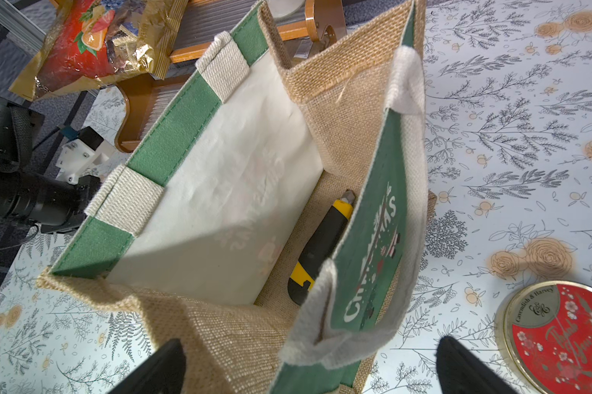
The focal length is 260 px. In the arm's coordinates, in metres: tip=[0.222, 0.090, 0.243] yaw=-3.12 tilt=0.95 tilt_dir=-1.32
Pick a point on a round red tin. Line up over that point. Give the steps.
Round red tin: at (577, 346)
Spot straight below the gripper: (309, 352)
Error right in the image: about 0.179 m
Error up in the image: about 0.000 m
Image right, in the arm's axes = (cos(yaw), sin(yaw)) = (cos(-3.12), sin(-3.12)) = (-1.000, -0.022)
Image up, in the arm's axes = (-sin(yaw), cos(yaw)) = (0.022, -1.000)
Move = error right * image right + error up * image up = 0.179 * (-1.000, -0.022) + 0.000 * (0.022, -1.000) = (-0.179, -0.004) m
Target = tip + move = (0.222, 0.090) + (-0.179, -0.004) = (0.043, 0.086) m
Length of the move = sqrt((-0.179)^2 + (-0.004)^2) = 0.179 m
Lined up before moving (within 0.02 m)? 0.179 >= 0.02, so no
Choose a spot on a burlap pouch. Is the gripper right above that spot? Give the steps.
Burlap pouch: at (269, 341)
Spot straight below the gripper: (309, 352)
Error right in the image: about -0.057 m
Error up in the image: about 0.002 m
Image right, in the arm's axes = (cos(yaw), sin(yaw)) = (cos(-3.12), sin(-3.12)) = (-1.000, -0.022)
Image up, in the arm's axes = (-sin(yaw), cos(yaw)) = (0.022, -1.000)
Move = error right * image right + error up * image up = -0.057 * (-1.000, -0.022) + 0.002 * (0.022, -1.000) = (0.057, -0.001) m
Target = tip + move = (0.222, 0.090) + (0.057, -0.001) = (0.279, 0.089) m
Length of the move = sqrt(0.057^2 + (-0.001)^2) = 0.057 m
Lined up (within 0.02 m)? 0.057 >= 0.02, so no
